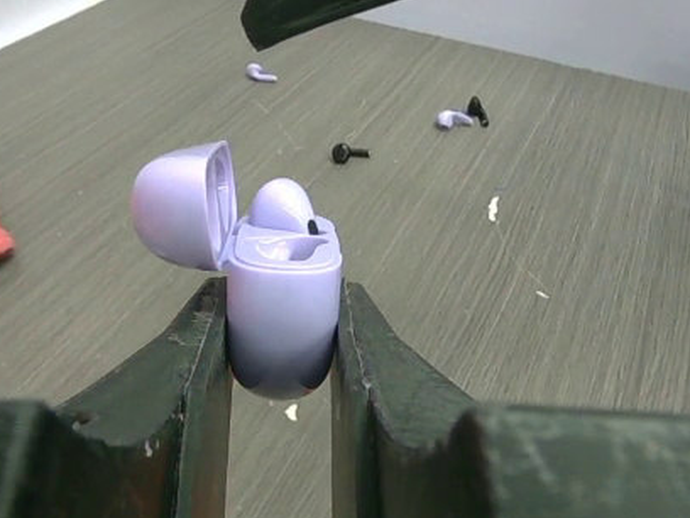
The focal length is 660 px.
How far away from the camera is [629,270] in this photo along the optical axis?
0.465 meters

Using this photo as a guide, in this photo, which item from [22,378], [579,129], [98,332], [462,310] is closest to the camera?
[22,378]

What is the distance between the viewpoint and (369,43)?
2.365 feet

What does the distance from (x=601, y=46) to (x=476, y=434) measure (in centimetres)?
77.3

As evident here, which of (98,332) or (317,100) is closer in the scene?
(98,332)

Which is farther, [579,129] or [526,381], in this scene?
[579,129]

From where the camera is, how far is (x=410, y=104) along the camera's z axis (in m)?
0.622

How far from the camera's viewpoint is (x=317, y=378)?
0.118 m

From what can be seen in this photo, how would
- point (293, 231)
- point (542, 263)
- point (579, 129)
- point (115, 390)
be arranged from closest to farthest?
point (115, 390) → point (293, 231) → point (542, 263) → point (579, 129)

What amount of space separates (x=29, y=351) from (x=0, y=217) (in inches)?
5.50

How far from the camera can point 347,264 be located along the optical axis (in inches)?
17.78

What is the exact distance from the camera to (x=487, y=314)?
1.396 ft

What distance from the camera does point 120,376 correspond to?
0.292 ft

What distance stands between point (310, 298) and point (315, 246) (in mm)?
17

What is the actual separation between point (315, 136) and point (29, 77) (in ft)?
1.006

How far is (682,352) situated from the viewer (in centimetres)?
41.2

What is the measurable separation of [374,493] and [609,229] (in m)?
0.466

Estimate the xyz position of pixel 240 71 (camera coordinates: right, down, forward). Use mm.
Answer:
(-106, -191, 659)

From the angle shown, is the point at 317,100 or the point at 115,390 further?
the point at 317,100

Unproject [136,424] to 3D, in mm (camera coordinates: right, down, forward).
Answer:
(-23, 18, 71)

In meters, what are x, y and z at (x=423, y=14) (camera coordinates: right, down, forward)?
(0.092, -0.287, 0.772)

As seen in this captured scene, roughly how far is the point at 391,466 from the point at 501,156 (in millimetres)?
527

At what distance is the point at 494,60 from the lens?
2.306 ft
